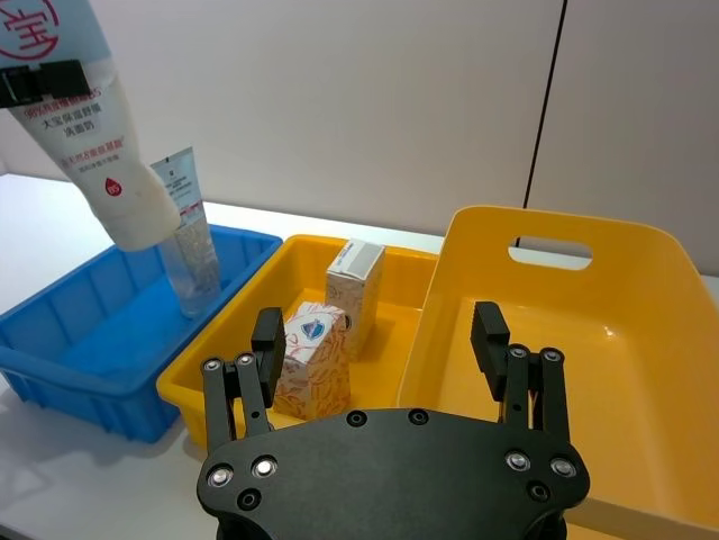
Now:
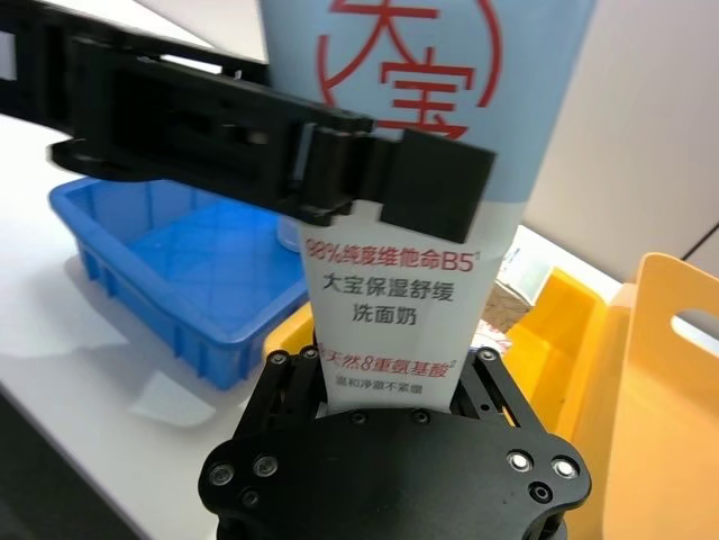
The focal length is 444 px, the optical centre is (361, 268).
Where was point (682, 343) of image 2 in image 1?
[526, 268]
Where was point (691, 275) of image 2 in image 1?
[499, 213]
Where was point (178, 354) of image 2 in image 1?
[108, 430]
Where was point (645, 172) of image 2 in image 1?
[458, 152]
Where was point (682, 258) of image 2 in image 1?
[520, 205]
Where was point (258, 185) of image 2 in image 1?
moved
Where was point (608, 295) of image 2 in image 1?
hidden
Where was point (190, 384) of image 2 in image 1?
[125, 448]
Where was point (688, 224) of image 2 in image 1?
[508, 178]
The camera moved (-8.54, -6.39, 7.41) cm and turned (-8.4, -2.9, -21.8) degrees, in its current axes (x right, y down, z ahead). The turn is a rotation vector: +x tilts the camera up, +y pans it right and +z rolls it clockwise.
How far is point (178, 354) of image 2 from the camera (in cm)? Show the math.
Same point in image 1: (108, 430)
Lens distortion: small
Without the rotation = (108, 430) rotated by (8.4, 2.9, 21.8) degrees = (115, 263)
Shift in y = 263 − 354 = -91 px
Pixels from centre = 263 − 268 = -5 px
Depth = (focal length × move down − pixels from centre × move ahead) / shift = (444 × (-6.39) − (-5) × 7.41) / (-91) = (-2837.16 − (-37.05)) / (-91) = -2800.11 / (-91) = 30.8 cm
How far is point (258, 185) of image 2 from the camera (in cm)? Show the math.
Same point in image 1: it moved, so can't triangulate
Depth by eye ≈ 8.3 cm
